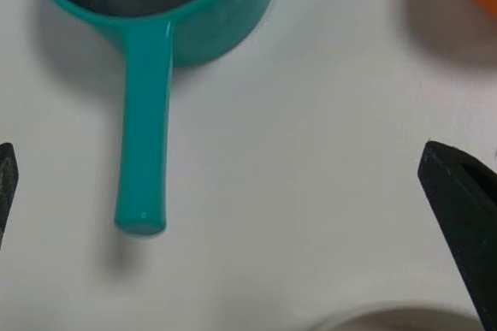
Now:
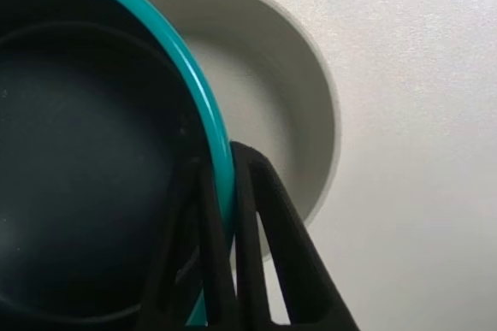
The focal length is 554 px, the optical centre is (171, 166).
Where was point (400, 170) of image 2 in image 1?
out of view
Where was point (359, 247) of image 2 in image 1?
out of view
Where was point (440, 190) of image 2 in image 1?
out of view
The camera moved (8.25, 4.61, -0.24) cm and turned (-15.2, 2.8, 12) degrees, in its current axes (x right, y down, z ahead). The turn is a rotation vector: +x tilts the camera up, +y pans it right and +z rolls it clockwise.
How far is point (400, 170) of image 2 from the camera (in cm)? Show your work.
Match in image 1: out of view, so can't triangulate
Depth: about 24.6 cm
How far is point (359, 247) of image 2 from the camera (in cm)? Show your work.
Match in image 1: out of view, so can't triangulate
Depth: about 25.7 cm
